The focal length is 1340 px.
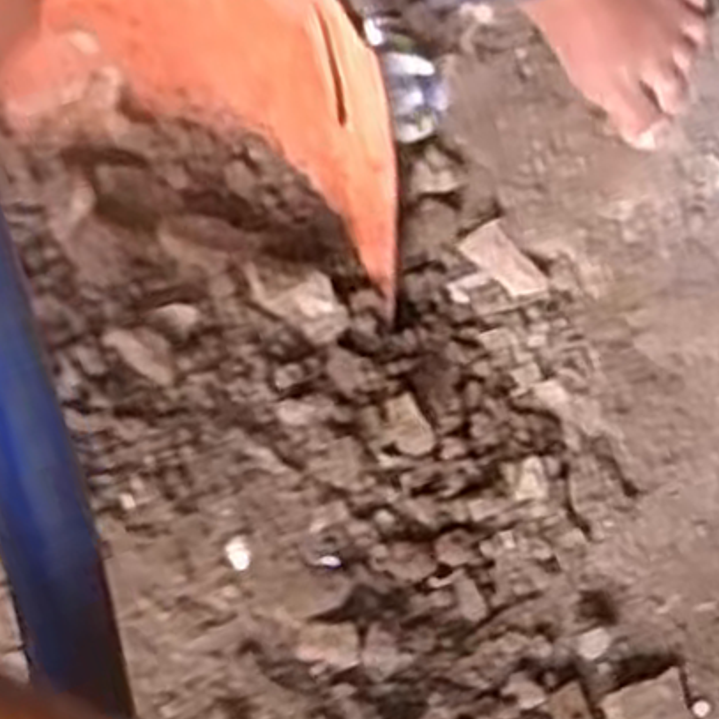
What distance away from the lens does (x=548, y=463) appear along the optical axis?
851mm

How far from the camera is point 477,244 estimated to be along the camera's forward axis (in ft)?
2.98

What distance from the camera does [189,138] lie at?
946mm

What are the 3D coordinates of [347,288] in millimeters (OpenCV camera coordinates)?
(-8, -44, 885)

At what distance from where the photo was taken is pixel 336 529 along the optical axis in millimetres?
823

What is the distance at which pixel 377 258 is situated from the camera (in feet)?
2.93

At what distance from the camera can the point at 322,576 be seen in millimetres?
808

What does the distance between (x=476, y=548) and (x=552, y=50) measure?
322 mm

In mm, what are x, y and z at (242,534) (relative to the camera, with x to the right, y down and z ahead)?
(-70, 106, 801)

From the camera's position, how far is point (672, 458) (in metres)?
0.82

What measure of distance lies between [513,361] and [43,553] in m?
0.50

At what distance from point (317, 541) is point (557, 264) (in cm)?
24.5

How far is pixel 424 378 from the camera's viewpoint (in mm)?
883

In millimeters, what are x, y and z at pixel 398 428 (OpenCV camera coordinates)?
(25, 45, 857)

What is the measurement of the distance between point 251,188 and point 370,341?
0.470ft

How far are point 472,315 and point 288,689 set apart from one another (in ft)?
0.94

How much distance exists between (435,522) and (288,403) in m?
0.12

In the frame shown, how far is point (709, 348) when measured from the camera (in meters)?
0.83
